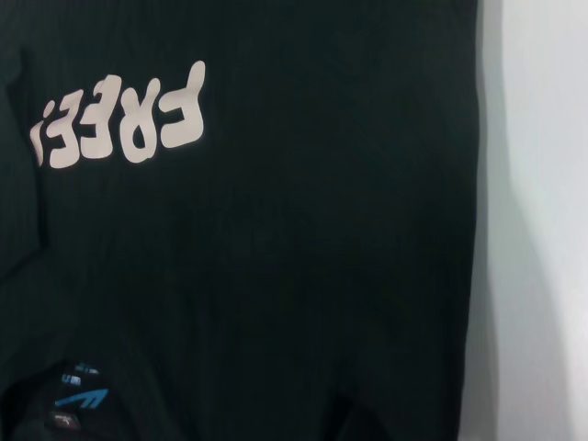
Of the two, the table at (543, 230) and the lettering at (129, 127), which is closest to the camera? -> the table
Could you figure out which of the point at (110, 288) and the point at (487, 96) is farther away? -> the point at (110, 288)
Where along the depth axis is the point at (537, 116), counting from the camera? Spell it out. -> twenty-one centimetres
whether the point at (55, 29) is farther from the viewer than the point at (269, 113) -> yes
I need the actual distance from the table at (543, 230) to the point at (487, 96), not the on-screen one. Spell it out. -> six centimetres
i need the depth for the point at (270, 56)
Spell it out. -> twenty-eight centimetres
Give me the range from the camera to the point at (352, 164). Spell it out. -> twenty-four centimetres
Give an estimate of the distance between the point at (352, 164) and the lettering at (129, 127). Spell it out. -> seventeen centimetres
